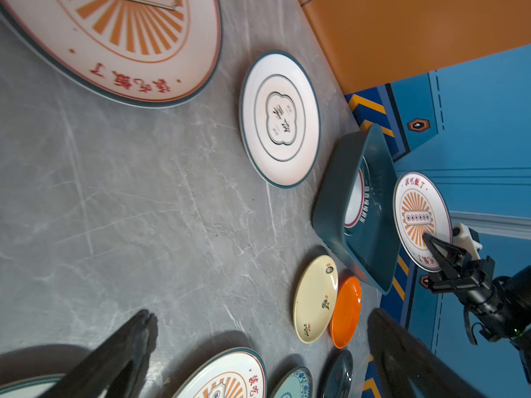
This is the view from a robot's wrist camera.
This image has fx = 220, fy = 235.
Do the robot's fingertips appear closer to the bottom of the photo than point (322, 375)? No.
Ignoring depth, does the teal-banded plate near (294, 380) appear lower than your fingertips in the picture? Yes.
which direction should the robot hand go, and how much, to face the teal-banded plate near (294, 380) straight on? Right: 64 millimetres, down: 377 millimetres.
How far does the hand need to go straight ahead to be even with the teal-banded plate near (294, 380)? Roughly 160 millimetres.
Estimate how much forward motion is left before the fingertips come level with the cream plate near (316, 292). Roughly 256 millimetres.
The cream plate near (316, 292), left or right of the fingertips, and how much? Right: 116 millimetres.
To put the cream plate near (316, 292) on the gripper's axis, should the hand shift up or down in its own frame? Down.
